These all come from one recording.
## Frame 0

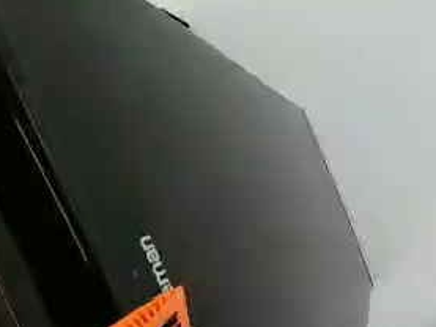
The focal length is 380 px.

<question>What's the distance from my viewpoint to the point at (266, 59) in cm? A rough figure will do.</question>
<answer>96</answer>
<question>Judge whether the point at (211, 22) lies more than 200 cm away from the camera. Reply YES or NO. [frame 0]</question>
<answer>NO</answer>
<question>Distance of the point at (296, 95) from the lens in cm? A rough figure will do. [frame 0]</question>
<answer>92</answer>
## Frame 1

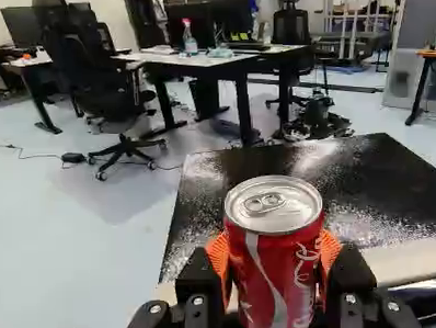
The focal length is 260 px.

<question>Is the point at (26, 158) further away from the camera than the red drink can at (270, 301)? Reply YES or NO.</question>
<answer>YES</answer>
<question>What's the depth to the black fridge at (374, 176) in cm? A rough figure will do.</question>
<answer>42</answer>
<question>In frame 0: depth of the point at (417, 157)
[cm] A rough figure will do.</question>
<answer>79</answer>
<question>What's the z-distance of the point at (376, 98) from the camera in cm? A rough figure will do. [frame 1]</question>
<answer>350</answer>
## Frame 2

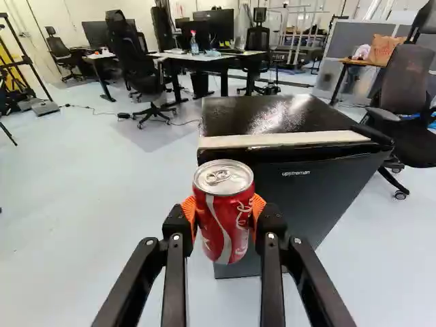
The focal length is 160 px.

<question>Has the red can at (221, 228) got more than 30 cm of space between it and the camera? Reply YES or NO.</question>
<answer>NO</answer>
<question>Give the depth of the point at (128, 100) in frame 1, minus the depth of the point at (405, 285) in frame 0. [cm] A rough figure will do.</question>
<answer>127</answer>
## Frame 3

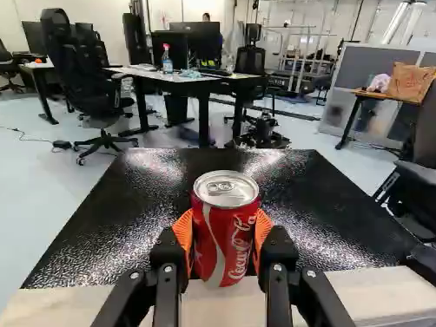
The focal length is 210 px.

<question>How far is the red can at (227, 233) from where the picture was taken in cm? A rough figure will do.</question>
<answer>16</answer>
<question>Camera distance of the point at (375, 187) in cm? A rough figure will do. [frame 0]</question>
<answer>83</answer>
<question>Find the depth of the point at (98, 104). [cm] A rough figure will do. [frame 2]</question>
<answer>306</answer>
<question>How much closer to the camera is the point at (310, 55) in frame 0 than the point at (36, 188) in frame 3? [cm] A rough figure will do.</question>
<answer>76</answer>
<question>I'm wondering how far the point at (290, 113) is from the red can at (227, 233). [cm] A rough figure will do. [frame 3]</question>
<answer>451</answer>
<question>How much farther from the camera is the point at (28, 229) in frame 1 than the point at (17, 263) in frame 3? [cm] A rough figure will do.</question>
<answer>81</answer>
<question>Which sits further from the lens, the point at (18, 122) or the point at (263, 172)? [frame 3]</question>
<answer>point at (18, 122)</answer>
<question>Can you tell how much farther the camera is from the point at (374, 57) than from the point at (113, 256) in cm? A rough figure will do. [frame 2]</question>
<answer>117</answer>
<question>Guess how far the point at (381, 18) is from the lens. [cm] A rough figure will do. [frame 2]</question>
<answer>265</answer>
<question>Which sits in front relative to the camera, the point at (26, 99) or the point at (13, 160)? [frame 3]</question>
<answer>point at (13, 160)</answer>
